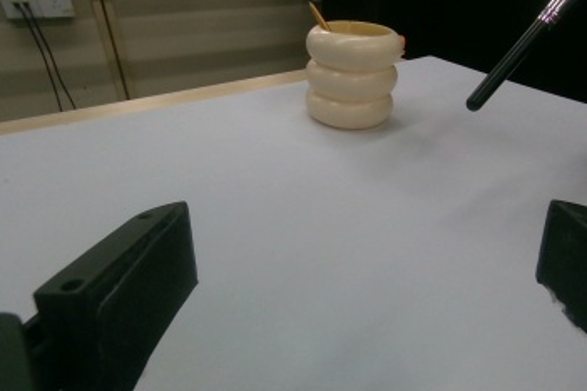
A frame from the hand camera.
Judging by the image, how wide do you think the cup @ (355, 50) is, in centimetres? I'd put it at 9.6 cm.
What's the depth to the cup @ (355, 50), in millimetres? I'd say 355 mm.
